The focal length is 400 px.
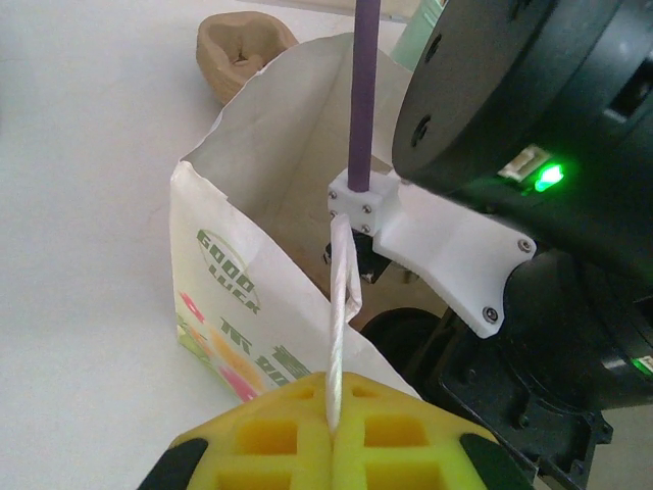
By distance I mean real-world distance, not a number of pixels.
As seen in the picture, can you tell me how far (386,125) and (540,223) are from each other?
14.6 cm

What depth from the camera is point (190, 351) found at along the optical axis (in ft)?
1.126

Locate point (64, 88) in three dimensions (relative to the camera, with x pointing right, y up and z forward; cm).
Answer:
(-27.4, 16.3, 41.5)

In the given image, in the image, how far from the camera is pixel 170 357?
1.111ft

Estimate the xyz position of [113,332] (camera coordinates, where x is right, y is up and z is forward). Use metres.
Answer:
(-0.178, -0.073, 0.332)

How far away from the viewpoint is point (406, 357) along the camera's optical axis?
22.8 centimetres

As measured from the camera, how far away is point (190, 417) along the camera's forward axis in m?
0.324

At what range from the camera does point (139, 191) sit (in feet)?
1.290

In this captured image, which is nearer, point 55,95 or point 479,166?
point 479,166

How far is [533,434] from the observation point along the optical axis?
132mm

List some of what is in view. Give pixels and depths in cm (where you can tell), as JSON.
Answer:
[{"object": "handle", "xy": [339, 307], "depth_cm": 8.0}, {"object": "bag", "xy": [230, 296]}]

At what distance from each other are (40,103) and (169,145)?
5.05 inches

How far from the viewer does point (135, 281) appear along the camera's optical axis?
356mm

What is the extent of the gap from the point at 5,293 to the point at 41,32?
0.986 feet

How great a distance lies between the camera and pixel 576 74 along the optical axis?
1.96 inches

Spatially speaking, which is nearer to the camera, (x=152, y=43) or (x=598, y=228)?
(x=598, y=228)

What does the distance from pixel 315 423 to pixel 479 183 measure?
4.9cm

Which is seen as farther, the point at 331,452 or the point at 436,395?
the point at 436,395
